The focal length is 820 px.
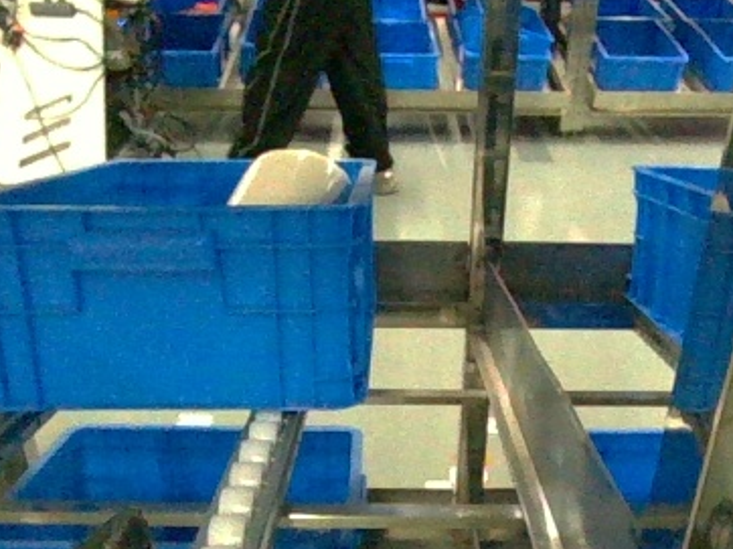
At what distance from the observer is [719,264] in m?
0.237

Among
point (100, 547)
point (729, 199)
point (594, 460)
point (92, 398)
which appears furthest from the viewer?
point (92, 398)

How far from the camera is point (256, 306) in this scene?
62.3 cm

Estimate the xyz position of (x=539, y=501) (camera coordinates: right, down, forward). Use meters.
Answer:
(0.126, 0.165, 0.574)

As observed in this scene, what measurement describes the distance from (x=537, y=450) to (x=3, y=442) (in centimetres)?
42.7

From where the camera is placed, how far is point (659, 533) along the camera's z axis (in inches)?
11.09

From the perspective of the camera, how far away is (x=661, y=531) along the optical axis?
27.9cm

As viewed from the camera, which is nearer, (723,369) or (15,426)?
(723,369)

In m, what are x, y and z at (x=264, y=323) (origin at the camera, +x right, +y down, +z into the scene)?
(-0.076, 0.038, 0.626)

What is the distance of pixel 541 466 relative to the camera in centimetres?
58.9

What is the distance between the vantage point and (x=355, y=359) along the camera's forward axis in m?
0.654

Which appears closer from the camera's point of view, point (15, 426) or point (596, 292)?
point (15, 426)

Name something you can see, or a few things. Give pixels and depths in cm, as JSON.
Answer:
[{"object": "roller track", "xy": [221, 547], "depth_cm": 47.1}, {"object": "smaller blue bin", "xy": [152, 302], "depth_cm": 62.1}]

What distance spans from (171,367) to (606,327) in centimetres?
57.7

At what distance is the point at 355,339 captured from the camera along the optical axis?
65.6cm

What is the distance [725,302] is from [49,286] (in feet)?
1.689

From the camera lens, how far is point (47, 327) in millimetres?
629
